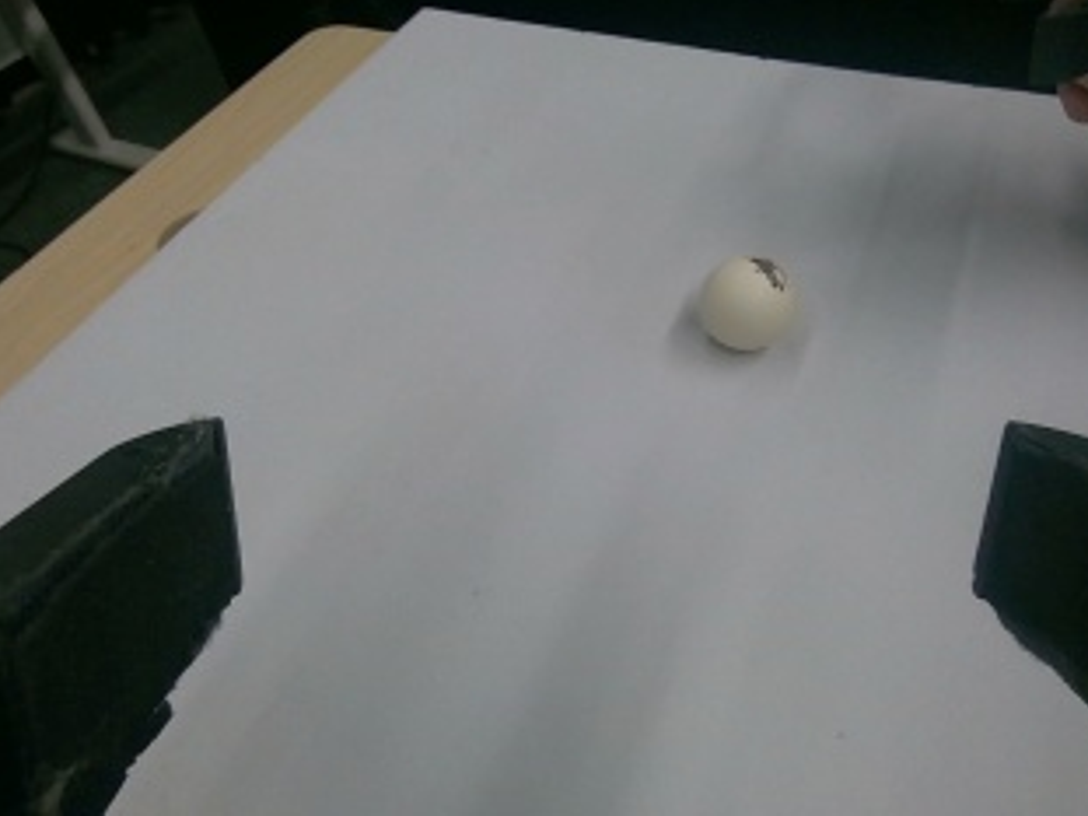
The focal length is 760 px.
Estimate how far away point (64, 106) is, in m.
1.68
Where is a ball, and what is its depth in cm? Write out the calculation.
Position in the image: (750, 299)
Endpoints: (694, 304), (799, 304)
Size in the image = 799 - 694 = 105 px
Real size ≈ 4.2 cm
Distance from the camera = focal length · real size / size in the image = 760 · 4.2 / 105 = 30.4 cm
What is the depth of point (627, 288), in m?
0.37
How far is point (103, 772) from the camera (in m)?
0.06
